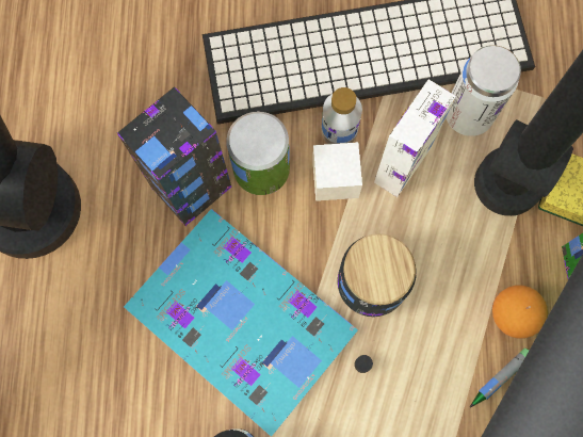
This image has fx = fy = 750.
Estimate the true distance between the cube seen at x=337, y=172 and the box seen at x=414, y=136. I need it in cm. ~13.9 centimetres
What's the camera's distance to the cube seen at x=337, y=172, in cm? ~93.5 centimetres
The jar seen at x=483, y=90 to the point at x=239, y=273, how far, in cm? ~36.8 centimetres
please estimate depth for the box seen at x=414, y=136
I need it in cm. ~82.3 centimetres
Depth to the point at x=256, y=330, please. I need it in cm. ~92.9 centimetres
